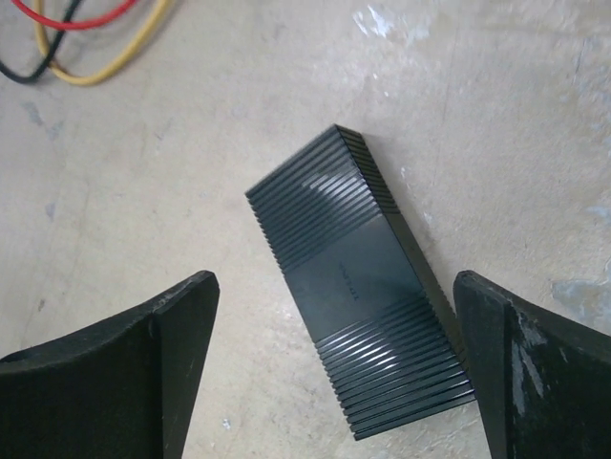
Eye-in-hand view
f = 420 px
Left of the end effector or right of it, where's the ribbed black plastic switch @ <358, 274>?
Right
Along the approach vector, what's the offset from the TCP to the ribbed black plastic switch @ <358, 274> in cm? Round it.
4 centimetres
